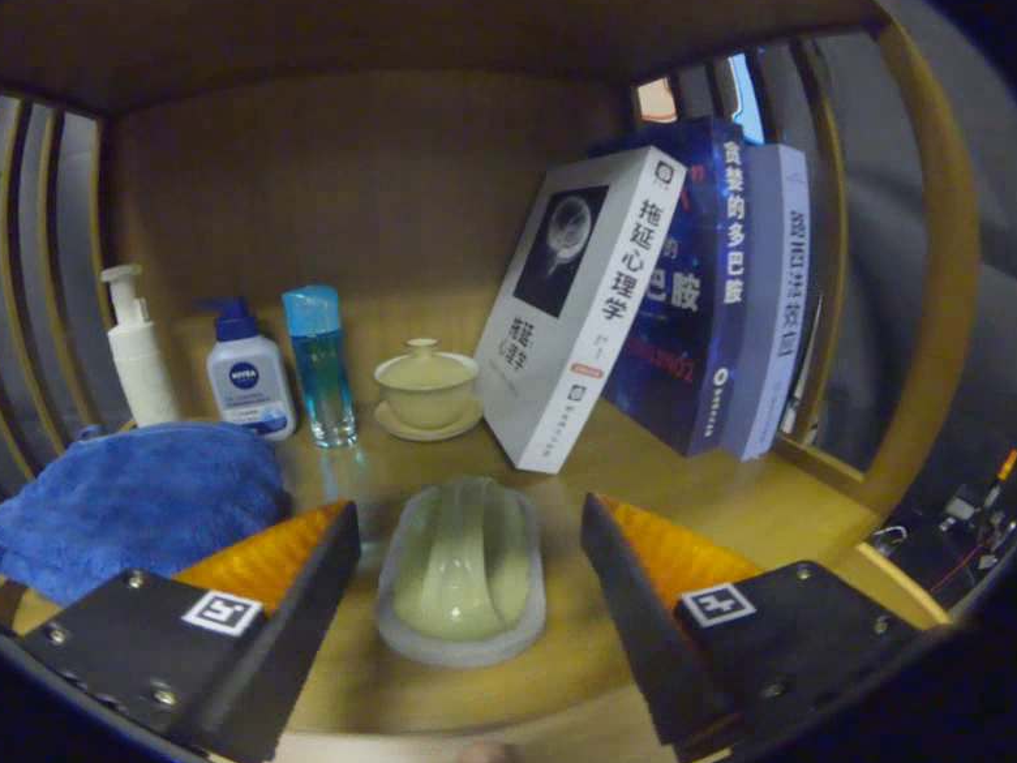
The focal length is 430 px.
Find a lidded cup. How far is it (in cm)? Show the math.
Position in the image: (425, 386)
Edge pixels: (378, 390), (475, 390)
Apparent span = 475 - 378 = 97 px
Physical span ~ 7.1 cm
Depth = focal length * physical span / apparent span = 430 * 7.1 / 97 = 31.5 cm
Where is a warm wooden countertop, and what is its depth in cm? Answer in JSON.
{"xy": [776, 510], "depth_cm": 19.6}
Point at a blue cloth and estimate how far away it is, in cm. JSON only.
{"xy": [131, 504], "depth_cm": 13.4}
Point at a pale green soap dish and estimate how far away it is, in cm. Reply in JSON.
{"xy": [460, 573], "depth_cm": 13.9}
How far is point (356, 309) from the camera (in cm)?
37.8
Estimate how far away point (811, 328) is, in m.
0.226
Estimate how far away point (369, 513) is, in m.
0.232
